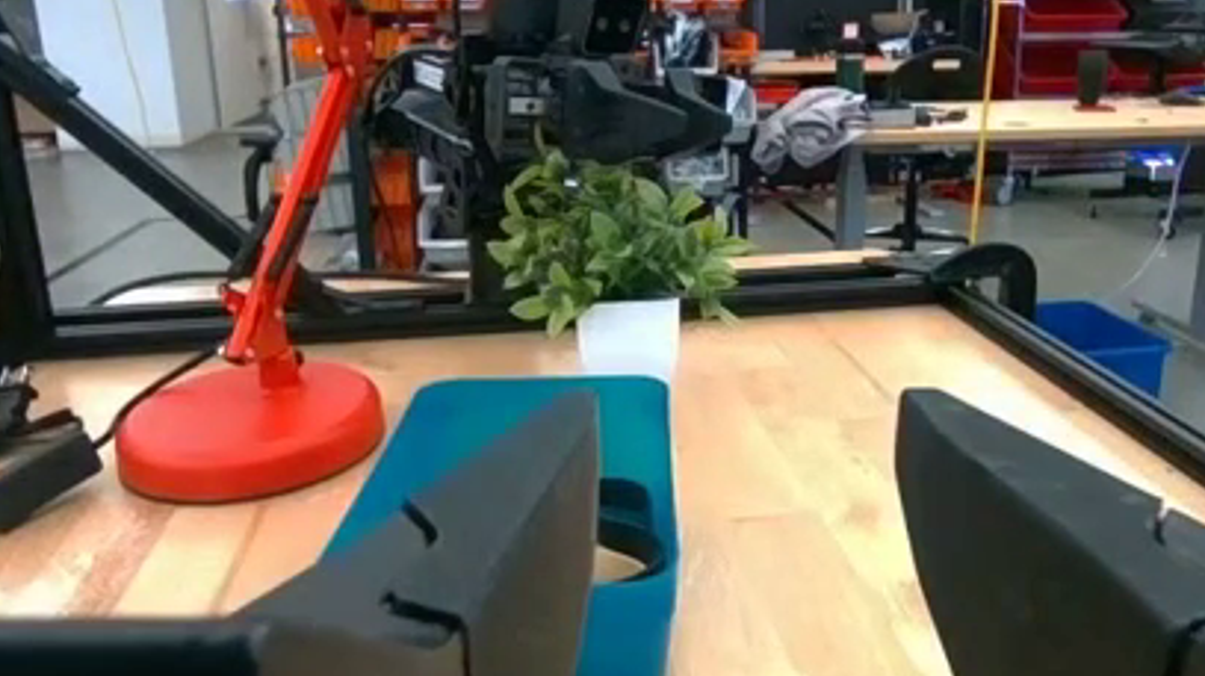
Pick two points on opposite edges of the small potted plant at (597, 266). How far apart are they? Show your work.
Actual span ~ 15.0 cm
Edges: (506, 239), (720, 304)
Span in pixels = sqrt((720 - 506)**2 + (304 - 239)**2) = 224 px
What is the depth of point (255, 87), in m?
5.878
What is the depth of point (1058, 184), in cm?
497.4
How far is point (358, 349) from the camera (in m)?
0.736
